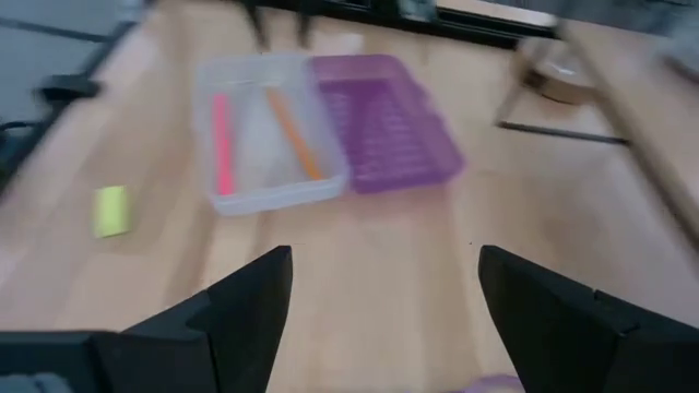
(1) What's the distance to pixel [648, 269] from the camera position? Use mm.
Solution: I'd estimate 373 mm.
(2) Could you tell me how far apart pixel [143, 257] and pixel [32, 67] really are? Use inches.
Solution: Just about 11.8 in.
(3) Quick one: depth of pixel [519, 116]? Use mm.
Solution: About 501 mm from the camera.
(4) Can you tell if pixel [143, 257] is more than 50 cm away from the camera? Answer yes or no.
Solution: No.
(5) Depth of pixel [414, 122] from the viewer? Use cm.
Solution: 44.3 cm or so.
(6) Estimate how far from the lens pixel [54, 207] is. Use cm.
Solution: Its depth is about 30.3 cm.
